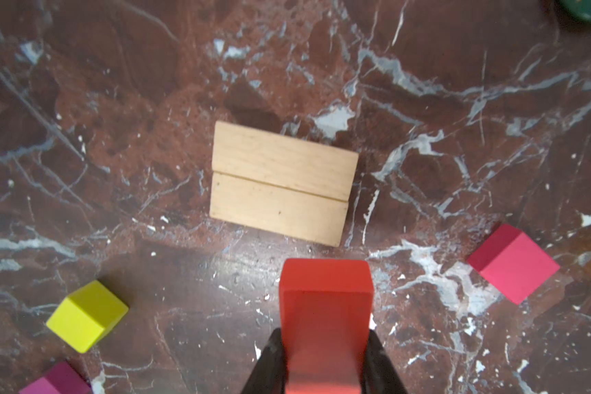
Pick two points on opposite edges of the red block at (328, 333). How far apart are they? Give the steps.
Actual size ≈ 2.9 cm
Opposite edges: (282, 333), (368, 334)
Apparent size = sqrt((368 - 282)^2 + (334 - 333)^2) = 86 px
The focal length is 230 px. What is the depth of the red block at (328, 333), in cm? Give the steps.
Distance = focal length * actual size / apparent size = 230 * 2.9 / 86 = 7.8 cm
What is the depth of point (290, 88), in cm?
12.7
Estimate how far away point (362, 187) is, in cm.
13.7
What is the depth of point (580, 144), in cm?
12.5
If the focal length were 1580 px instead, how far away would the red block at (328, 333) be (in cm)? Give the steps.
Distance = focal length * actual size / apparent size = 1580 * 2.9 / 86 = 53.3 cm
